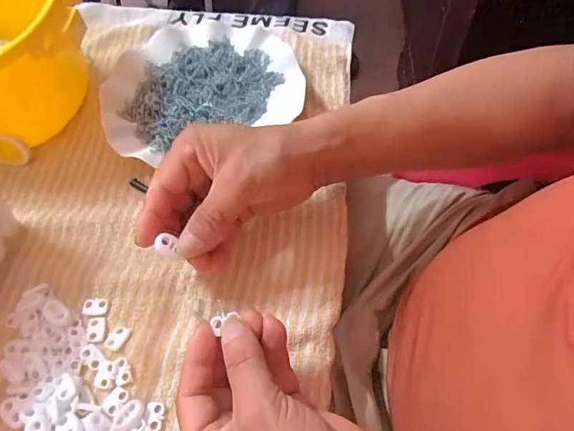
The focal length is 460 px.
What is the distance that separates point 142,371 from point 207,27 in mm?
335

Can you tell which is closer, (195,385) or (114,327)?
(195,385)

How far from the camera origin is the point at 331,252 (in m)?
0.37

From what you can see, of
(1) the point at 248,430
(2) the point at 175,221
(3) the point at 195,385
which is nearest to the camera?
(1) the point at 248,430

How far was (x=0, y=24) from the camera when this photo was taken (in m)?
0.46

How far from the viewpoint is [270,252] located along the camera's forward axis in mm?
364

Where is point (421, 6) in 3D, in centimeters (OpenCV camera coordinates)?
(34.0, -52.7, 119.0)

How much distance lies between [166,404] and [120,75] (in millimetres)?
305

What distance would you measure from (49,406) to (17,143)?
0.23 metres

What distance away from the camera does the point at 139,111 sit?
42.2 cm

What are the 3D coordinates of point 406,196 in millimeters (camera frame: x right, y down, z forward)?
(106, -16, 407)

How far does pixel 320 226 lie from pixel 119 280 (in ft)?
0.54

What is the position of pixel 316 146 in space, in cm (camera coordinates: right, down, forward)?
(1.9, -4.6, 31.2)

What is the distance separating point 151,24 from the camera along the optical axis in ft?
1.68

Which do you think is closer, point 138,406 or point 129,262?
point 138,406

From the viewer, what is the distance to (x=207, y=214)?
296mm

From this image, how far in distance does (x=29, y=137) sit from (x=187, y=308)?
0.21 metres

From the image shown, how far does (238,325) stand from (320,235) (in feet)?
0.43

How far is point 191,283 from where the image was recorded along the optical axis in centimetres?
34.6

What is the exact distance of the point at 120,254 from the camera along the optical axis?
364 millimetres

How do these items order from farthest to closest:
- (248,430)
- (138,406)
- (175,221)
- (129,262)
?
(129,262) > (175,221) > (138,406) > (248,430)

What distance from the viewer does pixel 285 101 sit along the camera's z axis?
43.1cm

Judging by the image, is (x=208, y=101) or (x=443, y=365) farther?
(x=208, y=101)
